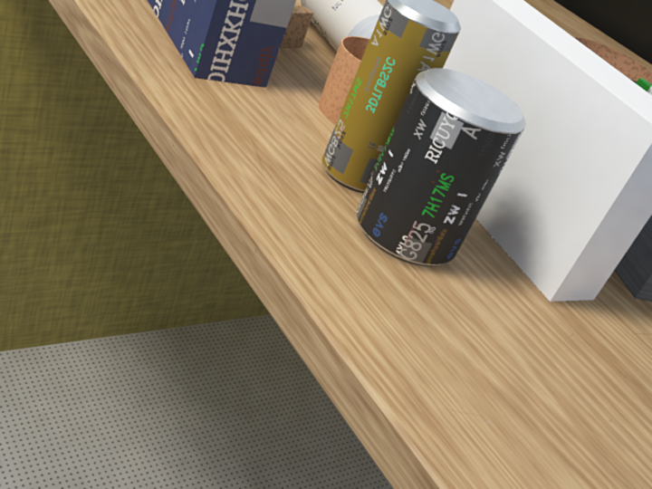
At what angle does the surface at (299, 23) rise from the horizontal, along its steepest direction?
90°
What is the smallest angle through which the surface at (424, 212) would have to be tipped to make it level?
90°
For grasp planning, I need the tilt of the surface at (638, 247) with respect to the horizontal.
90°
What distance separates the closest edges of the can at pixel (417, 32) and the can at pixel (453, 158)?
8 mm
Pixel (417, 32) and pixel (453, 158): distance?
91 mm
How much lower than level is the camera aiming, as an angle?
31°
